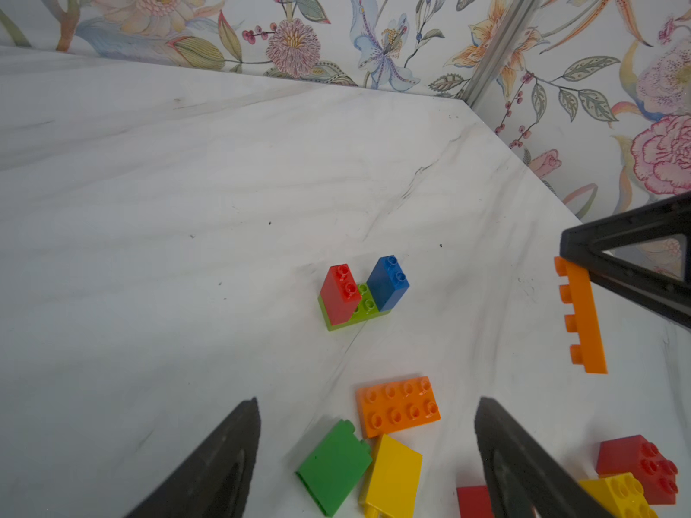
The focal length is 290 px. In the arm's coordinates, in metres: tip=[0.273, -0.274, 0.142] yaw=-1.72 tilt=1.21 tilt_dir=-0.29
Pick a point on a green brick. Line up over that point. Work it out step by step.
Green brick: pixel (331, 472)
Where the gripper would land: (304, 465)
Gap right in the picture ≈ 0.017 m
Gap up in the picture ≈ -0.003 m
Picture right, in the arm's axes = (cos(yaw), sin(yaw)) = (cos(-1.72), sin(-1.72)) = (-0.149, -0.989)
Picture up, in the arm's axes = (-sin(yaw), cos(yaw)) = (0.989, -0.149)
Move = gap right × picture right + gap up × picture up = 0.017 × (-0.149, -0.989) + (-0.003) × (0.989, -0.149) = (-0.005, -0.016) m
Goal = tip + move = (0.273, -0.274) + (-0.005, -0.016) = (0.268, -0.290) m
Distance to move = √((-0.005)² + (-0.016)²) = 0.017 m
Lined up before the move (within 0.02 m)? 0.017 < 0.02, so yes
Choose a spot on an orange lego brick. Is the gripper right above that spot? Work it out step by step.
Orange lego brick: pixel (397, 405)
Where the gripper would land: (304, 465)
Gap right in the picture ≈ 0.067 m
Gap up in the picture ≈ 0.039 m
Picture right, in the arm's axes = (cos(yaw), sin(yaw)) = (cos(-1.72), sin(-1.72)) = (-0.149, -0.989)
Picture up, in the arm's axes = (-sin(yaw), cos(yaw)) = (0.989, -0.149)
Move = gap right × picture right + gap up × picture up = 0.067 × (-0.149, -0.989) + 0.039 × (0.989, -0.149) = (0.029, -0.072) m
Goal = tip + move = (0.273, -0.274) + (0.029, -0.072) = (0.302, -0.346) m
Distance to move = √(0.029² + (-0.072)²) = 0.078 m
Lined up (within 0.02 m)? 0.078 ≥ 0.02, so no
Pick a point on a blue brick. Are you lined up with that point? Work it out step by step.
Blue brick: pixel (388, 285)
Where the gripper would land: (304, 465)
Gap right in the picture ≈ 0.050 m
Gap up in the picture ≈ 0.119 m
Picture right, in the arm's axes = (cos(yaw), sin(yaw)) = (cos(-1.72), sin(-1.72)) = (-0.149, -0.989)
Picture up, in the arm's axes = (-sin(yaw), cos(yaw)) = (0.989, -0.149)
Move = gap right × picture right + gap up × picture up = 0.050 × (-0.149, -0.989) + 0.119 × (0.989, -0.149) = (0.110, -0.067) m
Goal = tip + move = (0.273, -0.274) + (0.110, -0.067) = (0.383, -0.341) m
Distance to move = √(0.110² + (-0.067)²) = 0.129 m
Lined up (within 0.02 m)? 0.129 ≥ 0.02, so no
